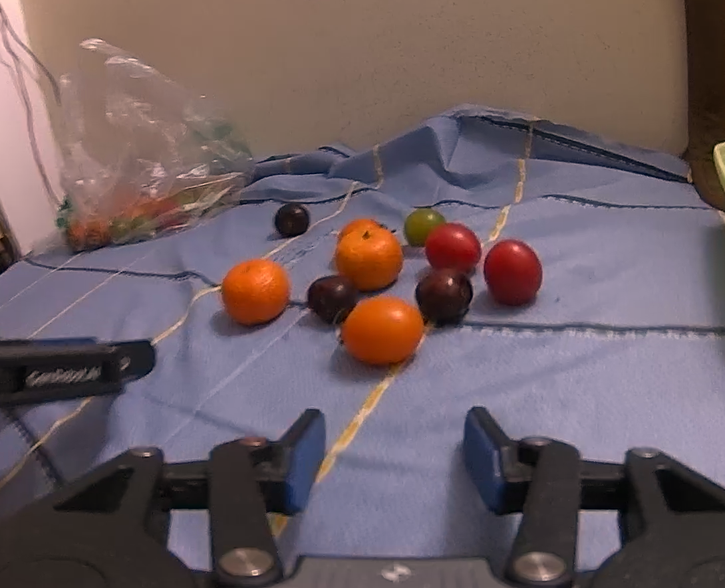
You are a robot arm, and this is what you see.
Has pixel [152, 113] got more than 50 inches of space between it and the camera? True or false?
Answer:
False
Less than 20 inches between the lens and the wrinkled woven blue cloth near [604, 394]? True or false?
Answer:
True
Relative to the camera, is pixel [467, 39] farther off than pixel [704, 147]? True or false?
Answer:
True
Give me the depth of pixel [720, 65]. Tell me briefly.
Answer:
The depth is 12.0 inches.
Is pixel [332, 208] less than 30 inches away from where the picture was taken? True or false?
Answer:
True
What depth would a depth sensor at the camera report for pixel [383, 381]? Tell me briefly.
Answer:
About 8.1 inches from the camera.
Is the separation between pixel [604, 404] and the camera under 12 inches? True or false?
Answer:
True
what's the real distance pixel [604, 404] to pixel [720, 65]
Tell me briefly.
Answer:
approx 13.7 inches
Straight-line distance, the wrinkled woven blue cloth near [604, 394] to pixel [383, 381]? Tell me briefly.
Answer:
About 3.5 inches.
